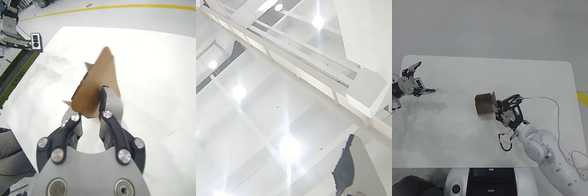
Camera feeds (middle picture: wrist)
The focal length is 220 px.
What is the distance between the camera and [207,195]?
508.3 cm

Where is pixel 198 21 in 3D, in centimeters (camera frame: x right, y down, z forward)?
(-357.1, -295.7, 805.3)

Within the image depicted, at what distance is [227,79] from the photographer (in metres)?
6.963

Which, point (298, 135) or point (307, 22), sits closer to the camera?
point (298, 135)

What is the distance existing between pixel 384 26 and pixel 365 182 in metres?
4.599

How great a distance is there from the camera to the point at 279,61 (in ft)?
21.678

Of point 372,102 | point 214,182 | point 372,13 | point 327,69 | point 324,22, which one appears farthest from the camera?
point 324,22

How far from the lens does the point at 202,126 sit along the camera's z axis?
6.128m

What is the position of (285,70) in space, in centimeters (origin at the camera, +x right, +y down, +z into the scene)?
(-24.9, -79.1, 664.8)

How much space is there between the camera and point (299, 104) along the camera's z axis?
248.14 inches

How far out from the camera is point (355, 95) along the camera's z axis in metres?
4.888

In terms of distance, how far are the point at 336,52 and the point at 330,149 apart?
2.584 metres

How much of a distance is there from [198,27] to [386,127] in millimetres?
6968

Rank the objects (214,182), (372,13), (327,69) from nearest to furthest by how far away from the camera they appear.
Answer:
(372,13) → (214,182) → (327,69)

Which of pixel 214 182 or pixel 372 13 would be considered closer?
pixel 372 13

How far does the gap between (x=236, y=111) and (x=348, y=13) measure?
3.775 m

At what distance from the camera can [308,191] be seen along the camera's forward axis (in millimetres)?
4915

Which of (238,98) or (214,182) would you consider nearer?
(214,182)

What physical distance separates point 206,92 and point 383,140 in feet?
16.648

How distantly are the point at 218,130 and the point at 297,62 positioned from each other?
2.898 metres

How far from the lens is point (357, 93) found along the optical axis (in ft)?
16.079

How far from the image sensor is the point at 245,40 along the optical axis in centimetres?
706.4

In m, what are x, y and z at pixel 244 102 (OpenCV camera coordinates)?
(-1.454, 0.107, 6.501)
